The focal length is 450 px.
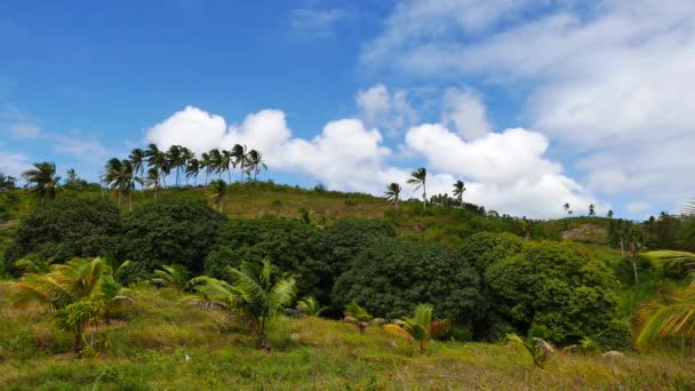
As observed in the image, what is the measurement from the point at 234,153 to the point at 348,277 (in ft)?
149

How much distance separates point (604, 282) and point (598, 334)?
2.49m

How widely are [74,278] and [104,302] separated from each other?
97 centimetres

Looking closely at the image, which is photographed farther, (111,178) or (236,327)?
(111,178)

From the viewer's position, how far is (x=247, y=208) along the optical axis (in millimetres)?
52312

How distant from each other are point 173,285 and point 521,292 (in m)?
15.4

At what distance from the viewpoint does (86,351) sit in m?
10.7

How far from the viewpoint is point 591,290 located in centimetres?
1825

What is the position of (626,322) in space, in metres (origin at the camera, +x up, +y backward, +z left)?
(-5.38, -18.86, -11.80)

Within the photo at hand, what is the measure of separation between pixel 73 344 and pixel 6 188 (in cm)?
6544

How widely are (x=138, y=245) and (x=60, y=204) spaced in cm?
595

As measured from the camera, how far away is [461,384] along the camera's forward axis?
7.21 metres

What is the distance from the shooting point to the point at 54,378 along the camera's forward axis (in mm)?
8945

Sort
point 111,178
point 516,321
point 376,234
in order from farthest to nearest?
point 111,178, point 376,234, point 516,321

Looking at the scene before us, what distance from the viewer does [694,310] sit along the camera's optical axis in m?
6.61

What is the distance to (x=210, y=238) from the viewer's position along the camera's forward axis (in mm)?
23312

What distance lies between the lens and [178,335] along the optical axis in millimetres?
12969

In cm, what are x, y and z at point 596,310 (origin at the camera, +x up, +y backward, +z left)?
(-471, -1833, -1020)

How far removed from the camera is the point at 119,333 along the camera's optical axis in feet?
40.5

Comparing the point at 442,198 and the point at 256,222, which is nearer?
the point at 256,222

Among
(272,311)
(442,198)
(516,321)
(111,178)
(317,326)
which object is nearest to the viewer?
(272,311)

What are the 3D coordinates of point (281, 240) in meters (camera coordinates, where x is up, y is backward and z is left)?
(-2.14, -21.19, 3.12)

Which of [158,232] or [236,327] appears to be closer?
[236,327]
